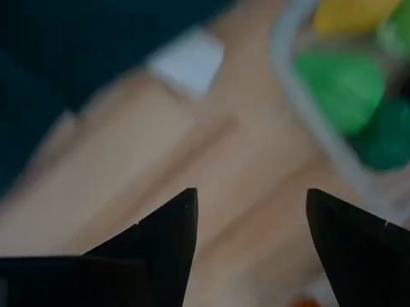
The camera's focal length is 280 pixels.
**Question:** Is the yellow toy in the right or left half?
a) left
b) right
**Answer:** b)

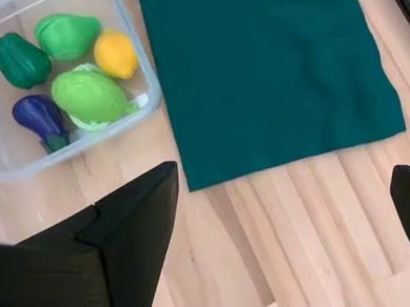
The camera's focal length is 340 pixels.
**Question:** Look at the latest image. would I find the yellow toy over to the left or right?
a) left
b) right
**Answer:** a)

